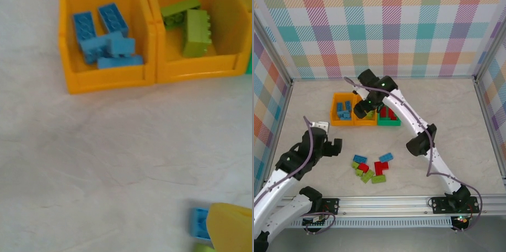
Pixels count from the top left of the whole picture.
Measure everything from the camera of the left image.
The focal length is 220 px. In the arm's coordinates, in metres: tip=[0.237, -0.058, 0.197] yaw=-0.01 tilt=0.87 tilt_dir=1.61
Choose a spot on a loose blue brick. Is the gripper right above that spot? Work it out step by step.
Loose blue brick: pixel (199, 223)
Where the gripper would land: (107, 223)
Error right in the image ≈ 0.100 m
Error up in the image ≈ -0.002 m
Image right, in the arm's axes = (cos(yaw), sin(yaw)) = (cos(-0.01), sin(-0.01)) = (1.000, -0.010)
Image up, in the arm's axes = (-sin(yaw), cos(yaw)) = (0.010, 1.000)
Move = error right × image right + error up × image up = 0.100 × (1.000, -0.010) + (-0.002) × (0.010, 1.000) = (0.100, -0.003) m
Goal = tip + move = (0.237, -0.058) + (0.100, -0.003) = (0.337, -0.061) m
Distance to move = √(0.100² + (-0.003)²) = 0.100 m
Lined up (within 0.02 m)? 0.100 ≥ 0.02, so no
